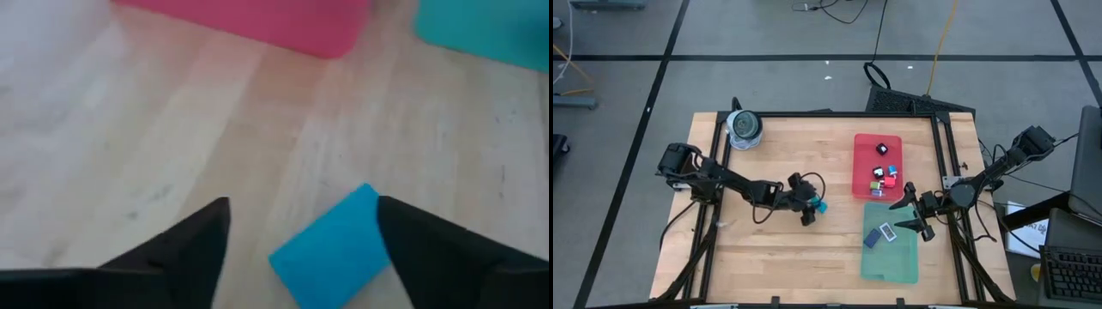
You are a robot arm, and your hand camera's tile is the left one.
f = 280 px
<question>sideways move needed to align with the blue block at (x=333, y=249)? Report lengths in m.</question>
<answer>Right: 0.017 m.</answer>
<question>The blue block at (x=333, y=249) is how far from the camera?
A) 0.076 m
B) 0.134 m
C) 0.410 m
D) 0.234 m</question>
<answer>B</answer>
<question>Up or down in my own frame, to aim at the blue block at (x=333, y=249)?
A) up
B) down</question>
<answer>B</answer>
